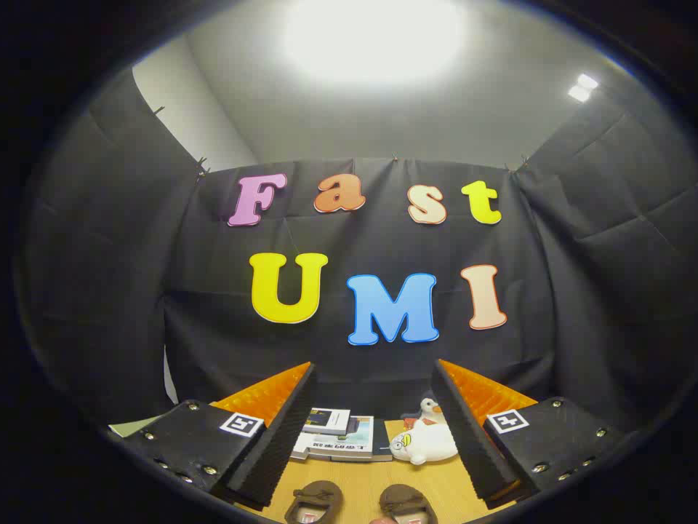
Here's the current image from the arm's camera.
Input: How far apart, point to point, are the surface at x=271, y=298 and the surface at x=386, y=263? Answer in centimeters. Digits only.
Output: 48.9
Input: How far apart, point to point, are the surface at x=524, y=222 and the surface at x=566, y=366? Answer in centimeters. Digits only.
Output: 79.2
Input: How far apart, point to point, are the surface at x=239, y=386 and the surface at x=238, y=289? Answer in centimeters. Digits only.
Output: 47.6
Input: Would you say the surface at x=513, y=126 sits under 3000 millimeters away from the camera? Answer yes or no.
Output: Yes
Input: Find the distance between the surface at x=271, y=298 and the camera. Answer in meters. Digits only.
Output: 0.919
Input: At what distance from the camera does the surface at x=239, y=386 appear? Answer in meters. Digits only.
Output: 0.787
